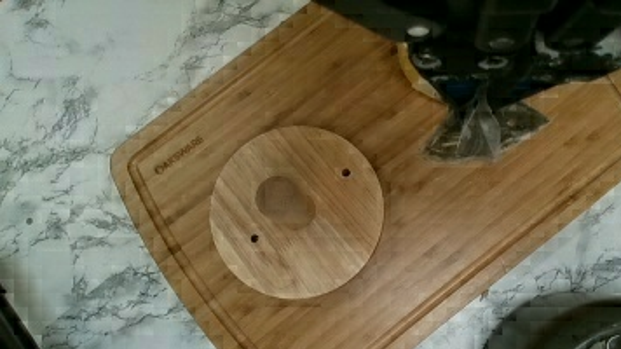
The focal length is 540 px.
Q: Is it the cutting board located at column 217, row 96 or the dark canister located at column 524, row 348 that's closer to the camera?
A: The dark canister is closer.
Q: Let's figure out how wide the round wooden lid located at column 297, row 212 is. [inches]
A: Somewhere near 5.6 in.
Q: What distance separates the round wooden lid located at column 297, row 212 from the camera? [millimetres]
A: I'd say 382 mm.
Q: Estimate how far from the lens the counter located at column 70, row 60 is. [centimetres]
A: 51.9 cm, roughly.
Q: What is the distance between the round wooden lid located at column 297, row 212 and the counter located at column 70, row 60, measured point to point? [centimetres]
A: 31.1 cm or so.
